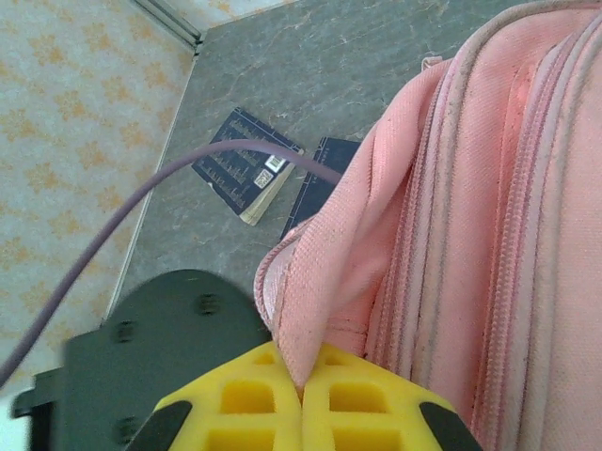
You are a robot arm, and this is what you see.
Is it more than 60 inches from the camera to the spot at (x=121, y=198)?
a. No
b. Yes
a. No
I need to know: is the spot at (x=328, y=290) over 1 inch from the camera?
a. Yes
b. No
a. Yes
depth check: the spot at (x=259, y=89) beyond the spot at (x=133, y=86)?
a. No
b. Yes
a. No
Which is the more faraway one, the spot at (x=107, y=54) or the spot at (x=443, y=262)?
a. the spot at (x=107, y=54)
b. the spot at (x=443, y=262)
a. the spot at (x=107, y=54)
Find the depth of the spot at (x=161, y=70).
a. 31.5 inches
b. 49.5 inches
a. 31.5 inches
